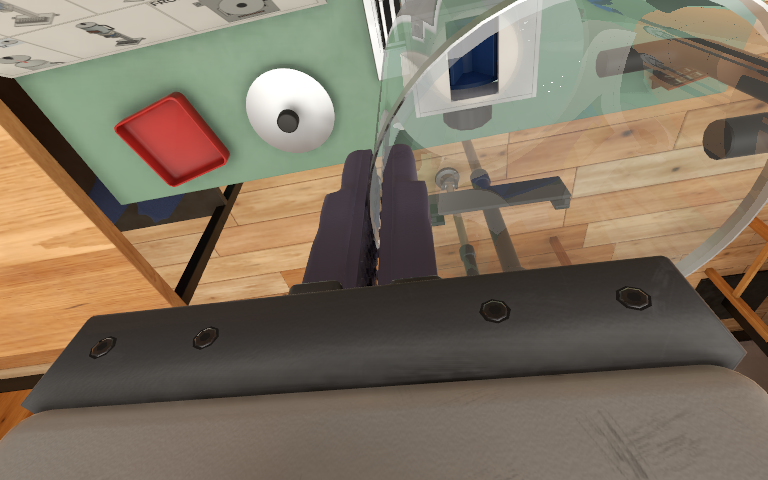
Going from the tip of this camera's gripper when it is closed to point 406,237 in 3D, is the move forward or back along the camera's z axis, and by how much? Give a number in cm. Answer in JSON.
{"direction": "back", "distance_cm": 5.3}

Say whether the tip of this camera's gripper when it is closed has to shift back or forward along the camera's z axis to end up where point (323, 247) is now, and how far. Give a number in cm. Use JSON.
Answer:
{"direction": "back", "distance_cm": 5.0}

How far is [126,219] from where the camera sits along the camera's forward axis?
1035 millimetres

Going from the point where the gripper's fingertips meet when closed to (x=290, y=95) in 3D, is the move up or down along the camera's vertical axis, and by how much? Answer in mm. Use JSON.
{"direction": "up", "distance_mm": 163}

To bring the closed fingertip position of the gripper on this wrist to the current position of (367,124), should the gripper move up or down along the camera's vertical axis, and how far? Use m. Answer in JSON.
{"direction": "up", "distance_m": 0.139}

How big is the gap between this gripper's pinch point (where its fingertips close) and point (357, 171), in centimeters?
2.2

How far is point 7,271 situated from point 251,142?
0.498 meters

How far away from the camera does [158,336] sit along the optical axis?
0.069 m

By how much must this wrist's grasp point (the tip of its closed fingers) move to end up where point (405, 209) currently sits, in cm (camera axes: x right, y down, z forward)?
(0.7, 2.0, -4.3)

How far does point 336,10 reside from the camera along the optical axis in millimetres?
441

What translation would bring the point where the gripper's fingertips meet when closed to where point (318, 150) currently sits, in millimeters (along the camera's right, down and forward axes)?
(-99, -107, 414)

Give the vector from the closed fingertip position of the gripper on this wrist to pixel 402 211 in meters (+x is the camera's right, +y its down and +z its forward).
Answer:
(0.006, 0.020, -0.043)

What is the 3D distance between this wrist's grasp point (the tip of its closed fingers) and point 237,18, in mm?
395

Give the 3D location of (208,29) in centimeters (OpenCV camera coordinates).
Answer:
(-20.9, -25.0, 44.2)

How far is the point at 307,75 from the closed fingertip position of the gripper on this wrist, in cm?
39.0

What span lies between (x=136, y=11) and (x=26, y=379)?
315.8 centimetres

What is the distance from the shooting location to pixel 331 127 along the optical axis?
0.528 m

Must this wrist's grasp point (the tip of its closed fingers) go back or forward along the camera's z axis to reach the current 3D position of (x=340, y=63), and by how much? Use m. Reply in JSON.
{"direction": "forward", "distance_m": 0.331}

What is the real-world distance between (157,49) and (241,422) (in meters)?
0.556

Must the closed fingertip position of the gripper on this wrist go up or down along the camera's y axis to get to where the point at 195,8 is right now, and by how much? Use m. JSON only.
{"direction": "up", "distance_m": 0.212}
